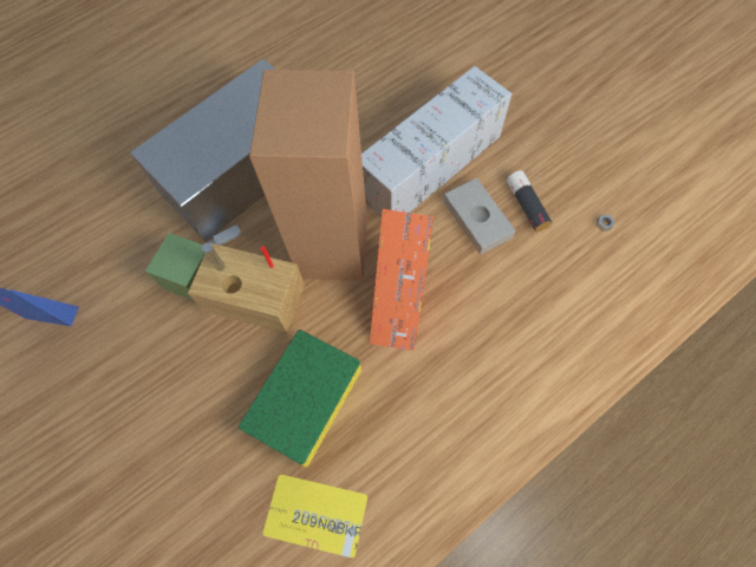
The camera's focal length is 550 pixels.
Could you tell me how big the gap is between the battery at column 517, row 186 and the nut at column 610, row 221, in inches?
2
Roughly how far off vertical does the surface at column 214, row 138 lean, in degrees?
90
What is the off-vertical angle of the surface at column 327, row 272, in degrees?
0
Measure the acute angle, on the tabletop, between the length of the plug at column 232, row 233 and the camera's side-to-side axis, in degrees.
31
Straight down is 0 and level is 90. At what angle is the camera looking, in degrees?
23
